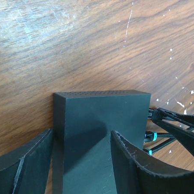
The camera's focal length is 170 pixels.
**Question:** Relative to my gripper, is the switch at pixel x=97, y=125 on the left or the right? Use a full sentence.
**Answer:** Compared with the jaws, the switch at pixel x=97, y=125 is off to the right.

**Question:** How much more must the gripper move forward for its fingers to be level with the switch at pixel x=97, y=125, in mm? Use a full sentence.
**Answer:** The gripper's remaining advance to be level with the switch at pixel x=97, y=125 is 5 millimeters.

